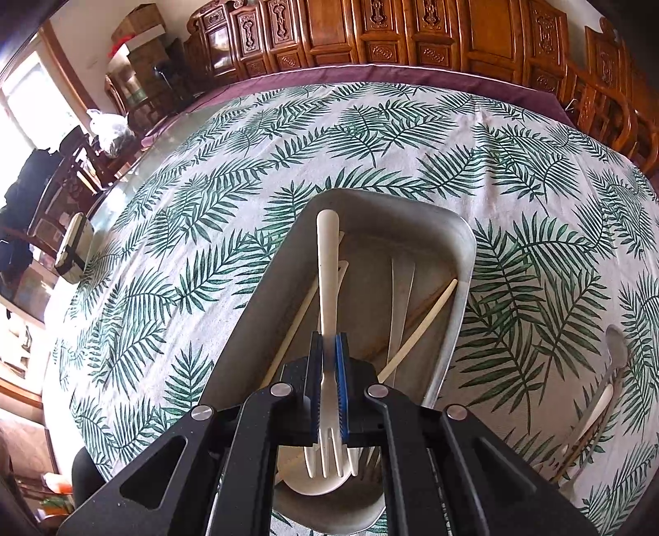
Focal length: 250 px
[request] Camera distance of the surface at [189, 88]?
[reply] 1147 millimeters
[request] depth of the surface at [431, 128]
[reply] 285 millimeters
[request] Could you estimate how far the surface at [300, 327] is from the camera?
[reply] 194 millimeters
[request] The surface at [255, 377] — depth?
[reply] 172 millimeters
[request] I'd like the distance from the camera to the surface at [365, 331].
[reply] 181 millimeters
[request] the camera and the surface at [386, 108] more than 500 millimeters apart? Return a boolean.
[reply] False
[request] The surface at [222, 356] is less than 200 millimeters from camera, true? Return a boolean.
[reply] True
